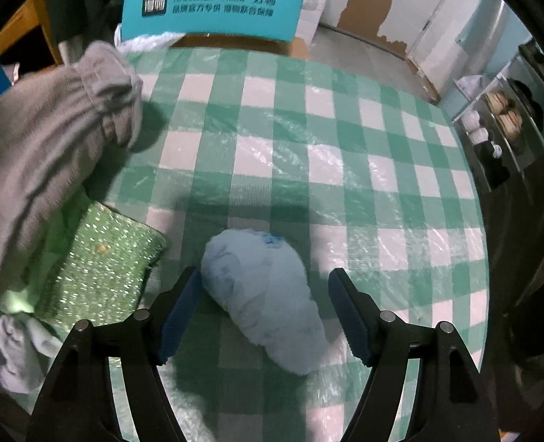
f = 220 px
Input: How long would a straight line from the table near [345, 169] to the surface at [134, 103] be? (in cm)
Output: 17.1 cm
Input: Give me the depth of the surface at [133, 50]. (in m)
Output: 0.265 m
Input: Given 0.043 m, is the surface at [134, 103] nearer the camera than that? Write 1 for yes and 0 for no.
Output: 0
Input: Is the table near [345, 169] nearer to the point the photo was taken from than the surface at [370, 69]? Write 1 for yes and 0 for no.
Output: 1
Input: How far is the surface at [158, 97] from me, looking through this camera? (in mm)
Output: 165 mm
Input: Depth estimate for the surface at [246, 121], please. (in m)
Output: 0.175 m
